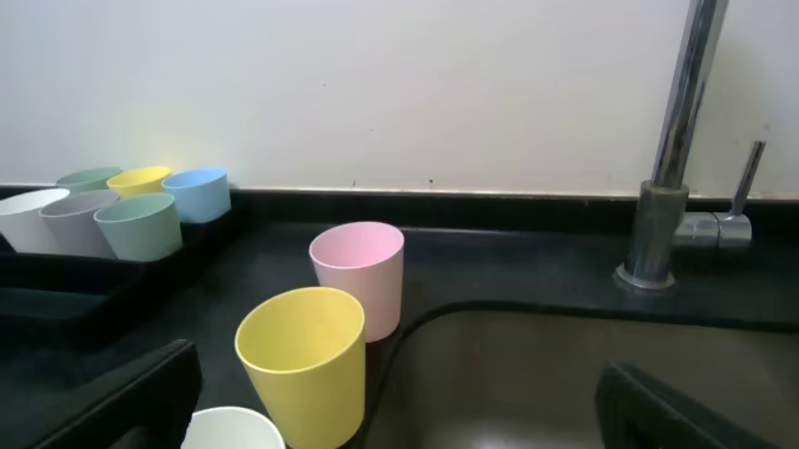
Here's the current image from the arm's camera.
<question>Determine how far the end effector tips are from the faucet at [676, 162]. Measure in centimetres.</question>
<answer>34.3 centimetres from the fingertips.</answer>
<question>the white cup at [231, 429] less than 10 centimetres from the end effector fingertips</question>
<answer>no</answer>
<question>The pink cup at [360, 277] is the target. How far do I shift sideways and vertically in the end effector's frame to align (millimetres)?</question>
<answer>Move the gripper 31 millimetres left and 97 millimetres down.</answer>
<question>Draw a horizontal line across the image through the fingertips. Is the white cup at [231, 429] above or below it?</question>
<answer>The white cup at [231, 429] appears below the fingertips in the image.</answer>
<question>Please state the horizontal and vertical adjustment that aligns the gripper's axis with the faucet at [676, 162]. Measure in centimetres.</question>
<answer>To center the faucet at [676, 162] on the tool axis, the gripper moves 22.5 centimetres right and 3.5 centimetres down.</answer>
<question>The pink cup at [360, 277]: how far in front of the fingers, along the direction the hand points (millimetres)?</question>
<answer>177 millimetres forward.</answer>
